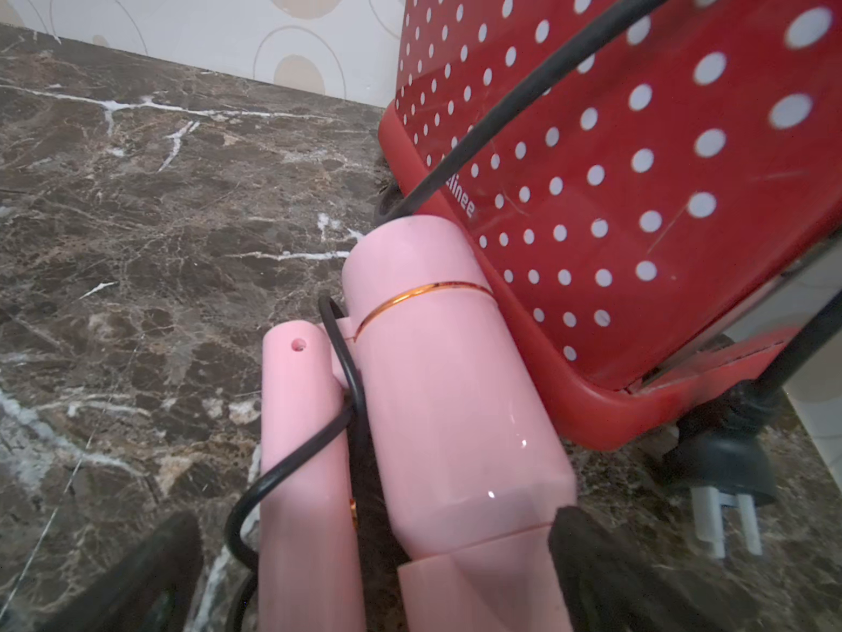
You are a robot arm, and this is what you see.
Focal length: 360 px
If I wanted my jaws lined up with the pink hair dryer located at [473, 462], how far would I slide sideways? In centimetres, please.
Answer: 3.0 centimeters right
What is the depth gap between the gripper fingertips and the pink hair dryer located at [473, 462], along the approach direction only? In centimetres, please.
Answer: about 2.2 centimeters
